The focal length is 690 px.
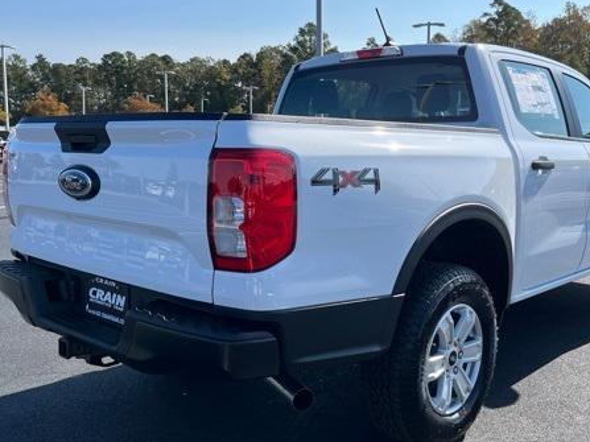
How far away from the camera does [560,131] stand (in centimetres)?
431

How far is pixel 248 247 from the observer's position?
8.02ft

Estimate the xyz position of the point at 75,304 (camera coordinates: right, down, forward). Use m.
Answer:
(-1.01, 0.38, 3.24)

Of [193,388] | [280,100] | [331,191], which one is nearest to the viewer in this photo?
[331,191]

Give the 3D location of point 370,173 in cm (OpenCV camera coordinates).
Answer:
(30, -19, 273)

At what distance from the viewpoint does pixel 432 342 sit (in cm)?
316

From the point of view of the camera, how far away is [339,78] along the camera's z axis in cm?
462

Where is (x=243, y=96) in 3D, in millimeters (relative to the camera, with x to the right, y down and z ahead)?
(-5749, -13928, 77951)

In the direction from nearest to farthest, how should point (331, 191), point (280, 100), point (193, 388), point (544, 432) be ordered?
1. point (331, 191)
2. point (544, 432)
3. point (193, 388)
4. point (280, 100)

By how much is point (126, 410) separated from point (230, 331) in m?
1.65

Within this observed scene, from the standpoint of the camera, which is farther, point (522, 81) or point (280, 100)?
point (280, 100)

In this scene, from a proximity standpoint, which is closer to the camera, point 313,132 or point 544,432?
point 313,132

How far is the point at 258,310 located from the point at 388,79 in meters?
2.37

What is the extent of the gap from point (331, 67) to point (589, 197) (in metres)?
1.89

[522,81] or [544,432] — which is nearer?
[544,432]

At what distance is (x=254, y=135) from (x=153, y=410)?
2.03m

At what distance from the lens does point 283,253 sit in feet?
8.13

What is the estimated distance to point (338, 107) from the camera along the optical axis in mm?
4584

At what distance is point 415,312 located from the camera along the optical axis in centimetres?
298

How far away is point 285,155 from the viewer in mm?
2462

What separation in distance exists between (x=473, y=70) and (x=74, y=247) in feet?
7.72

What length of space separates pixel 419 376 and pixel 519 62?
87.7 inches

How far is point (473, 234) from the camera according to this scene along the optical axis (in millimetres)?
3557
